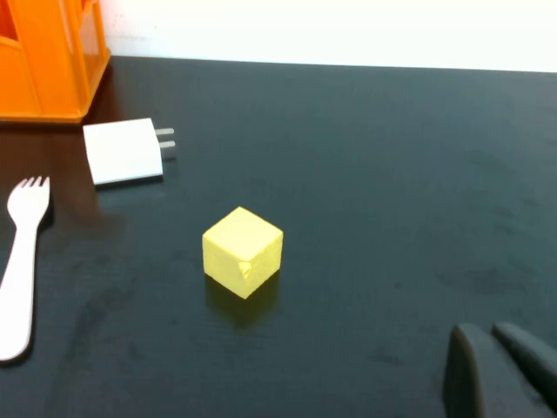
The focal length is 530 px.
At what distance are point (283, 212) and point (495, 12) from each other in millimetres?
385

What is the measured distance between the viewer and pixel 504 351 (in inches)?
3.92

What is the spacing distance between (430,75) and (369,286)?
335mm

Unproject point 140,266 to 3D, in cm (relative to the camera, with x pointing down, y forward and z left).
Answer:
(3.1, 35.1, 9.0)

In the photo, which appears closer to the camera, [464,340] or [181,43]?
[464,340]

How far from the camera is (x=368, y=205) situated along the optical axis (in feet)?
1.37

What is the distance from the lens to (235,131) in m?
0.48

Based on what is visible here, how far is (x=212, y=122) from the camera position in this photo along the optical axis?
0.49 meters

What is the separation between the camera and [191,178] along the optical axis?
1.390ft

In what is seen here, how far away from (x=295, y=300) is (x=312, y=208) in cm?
9.4

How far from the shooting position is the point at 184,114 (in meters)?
0.49

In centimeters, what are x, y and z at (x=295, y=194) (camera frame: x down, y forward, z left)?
(-2.1, 42.1, -1.5)

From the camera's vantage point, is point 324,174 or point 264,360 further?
point 324,174

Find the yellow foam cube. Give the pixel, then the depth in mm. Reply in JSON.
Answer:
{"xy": [243, 252], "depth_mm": 319}

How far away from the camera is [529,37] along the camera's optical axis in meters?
0.62

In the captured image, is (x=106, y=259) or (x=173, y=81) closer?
(x=106, y=259)

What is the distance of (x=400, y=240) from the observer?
15.43 inches

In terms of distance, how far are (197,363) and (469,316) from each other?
0.18 m
